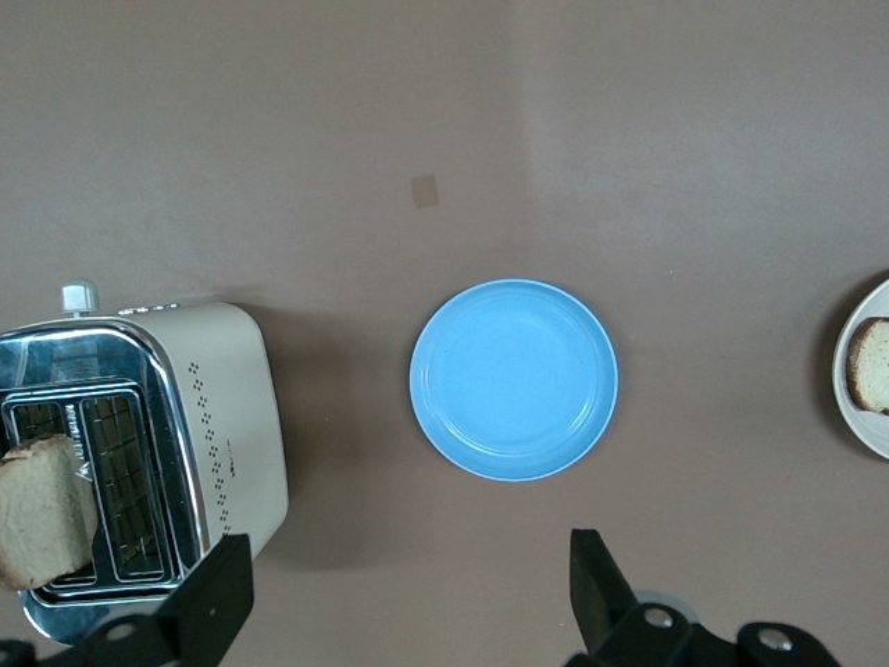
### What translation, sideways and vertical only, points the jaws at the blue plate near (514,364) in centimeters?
7.4 centimeters right and 0.5 centimeters up in the tool frame.

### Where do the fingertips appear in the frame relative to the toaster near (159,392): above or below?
The fingertips appear below the toaster near (159,392) in the frame.

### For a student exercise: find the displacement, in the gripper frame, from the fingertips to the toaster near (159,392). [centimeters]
19.2 centimeters left, 0.7 centimeters up and 21.0 centimeters forward in the hand's frame.

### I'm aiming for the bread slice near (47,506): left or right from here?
Left, as far as I can tell.

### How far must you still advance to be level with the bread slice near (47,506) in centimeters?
21.0 centimeters ahead.

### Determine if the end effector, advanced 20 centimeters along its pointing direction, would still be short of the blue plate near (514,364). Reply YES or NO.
YES

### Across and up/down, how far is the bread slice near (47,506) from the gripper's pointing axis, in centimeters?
To line the gripper up with the bread slice near (47,506) in its own frame, it should move 27.6 centimeters left and 7.6 centimeters down.

